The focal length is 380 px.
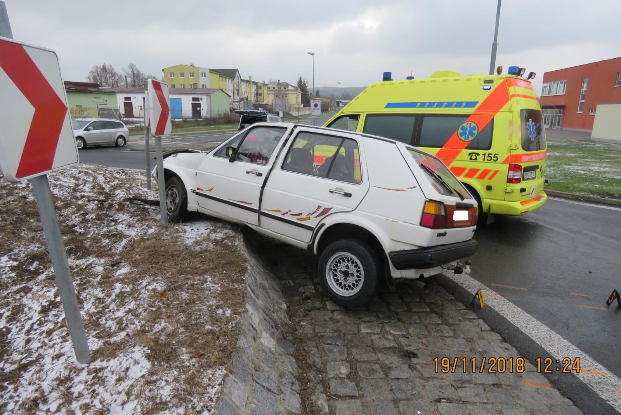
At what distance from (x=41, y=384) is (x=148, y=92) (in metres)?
3.65

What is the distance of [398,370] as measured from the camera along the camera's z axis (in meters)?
3.06

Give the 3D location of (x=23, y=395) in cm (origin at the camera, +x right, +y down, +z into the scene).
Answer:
(-166, 108, 219)

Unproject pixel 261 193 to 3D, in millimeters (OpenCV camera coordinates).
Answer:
(-572, -162, 4441)

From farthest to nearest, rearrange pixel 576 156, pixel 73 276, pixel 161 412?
pixel 576 156, pixel 73 276, pixel 161 412

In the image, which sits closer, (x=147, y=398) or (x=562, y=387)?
(x=147, y=398)

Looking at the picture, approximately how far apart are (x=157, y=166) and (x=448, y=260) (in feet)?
12.6

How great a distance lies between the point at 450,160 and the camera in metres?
6.41

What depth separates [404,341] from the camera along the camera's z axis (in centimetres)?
345

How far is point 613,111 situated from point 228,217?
35026 millimetres

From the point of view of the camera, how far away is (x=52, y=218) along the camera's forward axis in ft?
6.91

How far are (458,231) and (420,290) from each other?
1.08m

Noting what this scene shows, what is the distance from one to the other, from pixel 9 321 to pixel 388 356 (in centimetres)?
301

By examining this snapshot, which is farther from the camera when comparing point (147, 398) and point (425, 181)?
point (425, 181)

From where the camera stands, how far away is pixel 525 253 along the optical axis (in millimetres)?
5668

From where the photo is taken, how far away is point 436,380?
2.97 meters

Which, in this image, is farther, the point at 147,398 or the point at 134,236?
the point at 134,236

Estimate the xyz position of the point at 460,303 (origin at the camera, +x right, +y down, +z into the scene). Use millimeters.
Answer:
(1662, 1067, 4203)

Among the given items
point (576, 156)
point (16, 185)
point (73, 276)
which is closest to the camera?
point (73, 276)

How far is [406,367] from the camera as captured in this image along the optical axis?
3105mm

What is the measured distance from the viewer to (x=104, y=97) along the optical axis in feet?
140

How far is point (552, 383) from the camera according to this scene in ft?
9.71

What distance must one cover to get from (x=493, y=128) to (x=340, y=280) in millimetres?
3860
